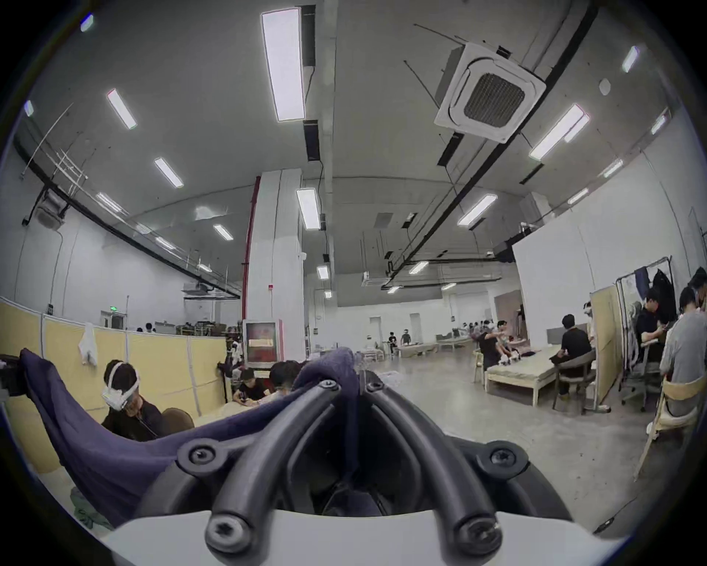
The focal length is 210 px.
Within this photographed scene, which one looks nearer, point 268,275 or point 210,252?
point 268,275

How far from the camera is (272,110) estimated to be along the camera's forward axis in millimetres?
2879

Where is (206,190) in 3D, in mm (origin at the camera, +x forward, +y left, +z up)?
(4619, 4195, 2644)

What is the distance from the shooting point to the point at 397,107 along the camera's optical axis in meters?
3.06

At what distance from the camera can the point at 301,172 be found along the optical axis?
4614 mm

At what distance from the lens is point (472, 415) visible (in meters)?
2.37

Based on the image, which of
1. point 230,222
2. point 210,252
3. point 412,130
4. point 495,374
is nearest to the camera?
point 495,374

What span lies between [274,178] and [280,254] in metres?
2.07

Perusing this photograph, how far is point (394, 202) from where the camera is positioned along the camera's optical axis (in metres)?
6.25

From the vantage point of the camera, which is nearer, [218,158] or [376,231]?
[218,158]

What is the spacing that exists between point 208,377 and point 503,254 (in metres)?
8.27

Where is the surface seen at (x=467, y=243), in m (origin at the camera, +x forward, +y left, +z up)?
(9.274, -5.637, 1.993)

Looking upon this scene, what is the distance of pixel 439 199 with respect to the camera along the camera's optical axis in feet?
19.86

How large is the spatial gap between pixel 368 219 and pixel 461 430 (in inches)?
267.07

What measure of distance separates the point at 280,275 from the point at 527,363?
4.84 meters

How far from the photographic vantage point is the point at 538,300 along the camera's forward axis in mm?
3769

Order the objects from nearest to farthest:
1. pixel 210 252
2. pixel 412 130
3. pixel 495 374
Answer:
pixel 495 374 < pixel 412 130 < pixel 210 252

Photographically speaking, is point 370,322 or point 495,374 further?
point 370,322

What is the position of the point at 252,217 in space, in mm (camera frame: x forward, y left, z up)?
(4292, 2314, 1521)

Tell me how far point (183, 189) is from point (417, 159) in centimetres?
645.7

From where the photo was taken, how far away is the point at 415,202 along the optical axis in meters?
6.23

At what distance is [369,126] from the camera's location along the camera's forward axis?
352.6cm

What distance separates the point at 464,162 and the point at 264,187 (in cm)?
515.9
